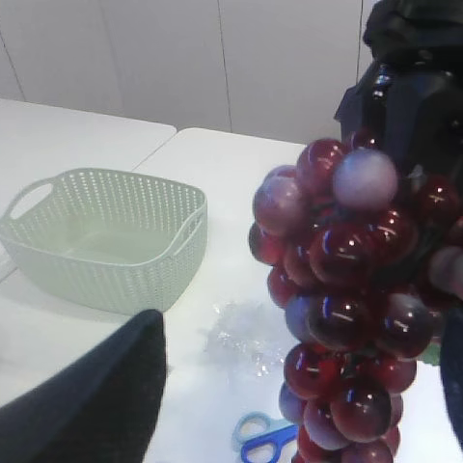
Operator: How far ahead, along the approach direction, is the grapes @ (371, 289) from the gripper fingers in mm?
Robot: 39 mm
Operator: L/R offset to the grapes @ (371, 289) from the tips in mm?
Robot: 23 mm right
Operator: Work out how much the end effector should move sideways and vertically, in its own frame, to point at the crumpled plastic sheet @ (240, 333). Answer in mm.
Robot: 62 mm left; 227 mm down
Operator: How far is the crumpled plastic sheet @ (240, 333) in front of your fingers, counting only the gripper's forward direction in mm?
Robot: 327 mm
